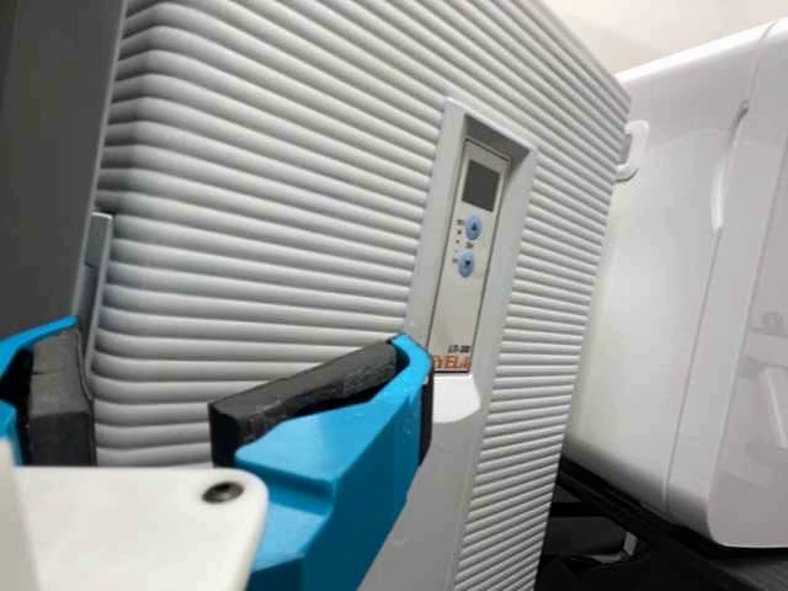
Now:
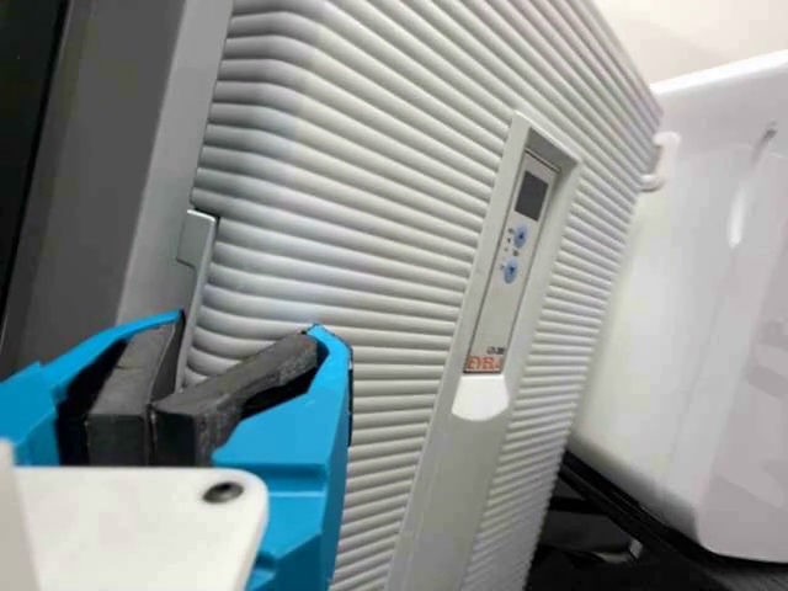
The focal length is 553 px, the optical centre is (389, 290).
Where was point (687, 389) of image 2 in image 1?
[683, 381]
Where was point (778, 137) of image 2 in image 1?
[749, 117]
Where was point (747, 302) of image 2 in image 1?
[738, 286]
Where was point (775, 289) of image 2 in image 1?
[764, 271]
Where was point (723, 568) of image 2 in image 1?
[733, 559]
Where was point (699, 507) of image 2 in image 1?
[708, 502]
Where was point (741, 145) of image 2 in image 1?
[715, 128]
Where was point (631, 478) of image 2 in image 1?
[632, 478]
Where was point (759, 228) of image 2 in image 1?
[742, 210]
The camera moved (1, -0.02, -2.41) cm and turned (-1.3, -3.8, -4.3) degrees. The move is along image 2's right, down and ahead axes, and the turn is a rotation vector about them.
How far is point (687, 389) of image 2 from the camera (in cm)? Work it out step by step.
In image 1: (683, 381)
Lens distortion: small
Without the rotation = (683, 381) rotated by (1.3, 3.8, 4.3) degrees = (723, 395)
Parallax in x = 723 − 687 = 36 px
Pixels from centre = 723 − 389 = 334 px
Depth = (focal length × move right − pixels from centre × move ahead) ÷ parallax = (553 × 1 − 334 × (-2.41)) ÷ 36 = (553 − (-804.94)) ÷ 36 = 1357.94 ÷ 36 = 37.7 cm
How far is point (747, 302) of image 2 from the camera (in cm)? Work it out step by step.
In image 1: (738, 286)
Lens distortion: small
Without the rotation = (738, 286) rotated by (1.3, 3.8, 4.3) degrees = (791, 302)
Parallax in x = 791 − 747 = 44 px
Pixels from centre = 791 − 389 = 402 px
Depth = (focal length × move right − pixels from centre × move ahead) ÷ parallax = (553 × 1 − 402 × (-2.41)) ÷ 44 = (553 − (-968.82)) ÷ 44 = 1521.82 ÷ 44 = 34.6 cm
